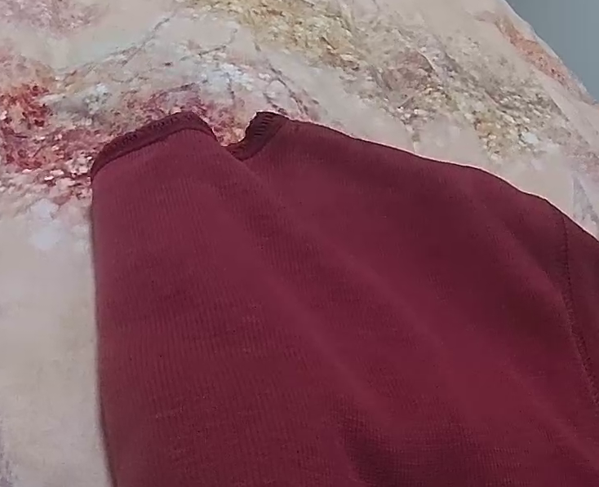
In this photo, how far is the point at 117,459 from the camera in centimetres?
14.3

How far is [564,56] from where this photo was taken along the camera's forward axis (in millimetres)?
1831

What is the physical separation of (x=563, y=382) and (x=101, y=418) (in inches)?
6.22

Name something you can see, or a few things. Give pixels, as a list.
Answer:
- dark red garment (356,337)

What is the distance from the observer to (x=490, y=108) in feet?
1.457

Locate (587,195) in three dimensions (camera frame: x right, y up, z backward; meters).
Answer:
(0.206, 0.043, -0.402)

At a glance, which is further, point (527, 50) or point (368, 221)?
point (527, 50)

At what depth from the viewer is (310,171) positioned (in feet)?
0.734

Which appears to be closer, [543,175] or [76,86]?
[76,86]

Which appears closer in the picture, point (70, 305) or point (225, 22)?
point (70, 305)

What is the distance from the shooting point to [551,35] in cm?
188.8

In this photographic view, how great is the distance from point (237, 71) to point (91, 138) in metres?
0.100

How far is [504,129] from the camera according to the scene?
428 millimetres

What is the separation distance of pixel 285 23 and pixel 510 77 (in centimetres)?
22.1

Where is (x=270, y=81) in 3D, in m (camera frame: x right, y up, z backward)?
(-0.014, 0.089, -0.327)

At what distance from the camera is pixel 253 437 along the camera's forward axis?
5.48 inches

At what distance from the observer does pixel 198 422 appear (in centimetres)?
14.1

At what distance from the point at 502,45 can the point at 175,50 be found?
1.283ft
